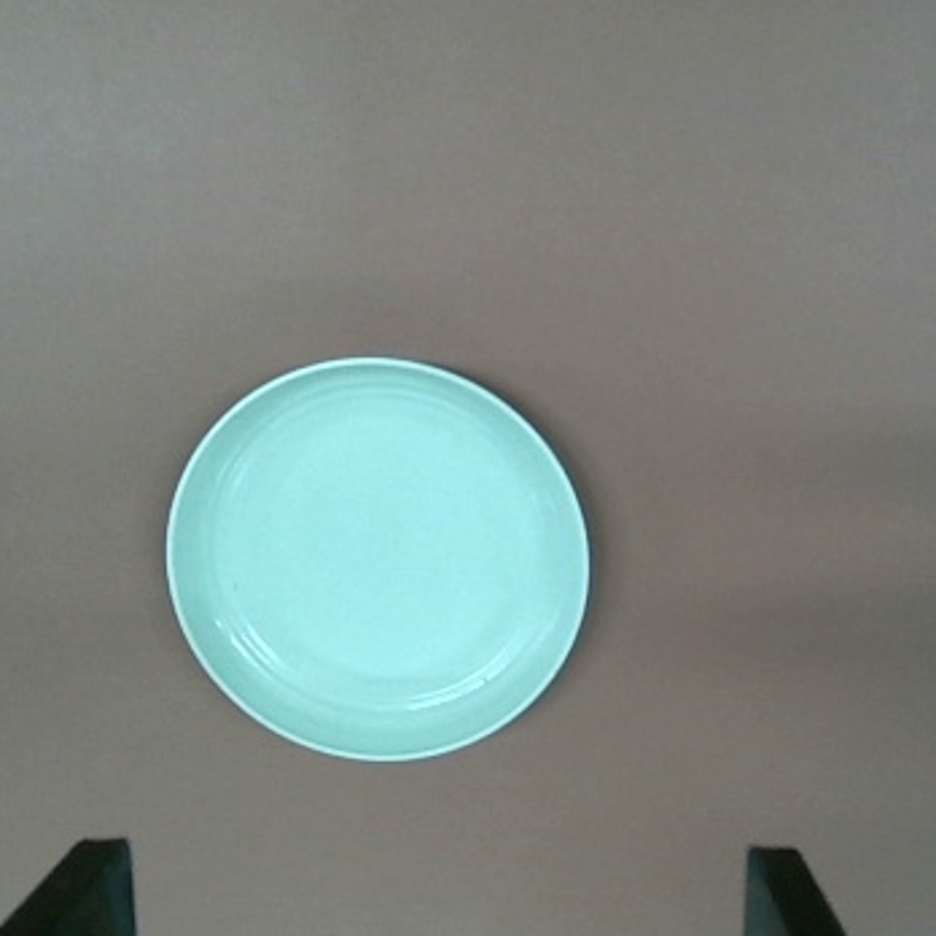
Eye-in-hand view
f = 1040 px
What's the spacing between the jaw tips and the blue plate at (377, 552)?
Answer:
about 35 cm
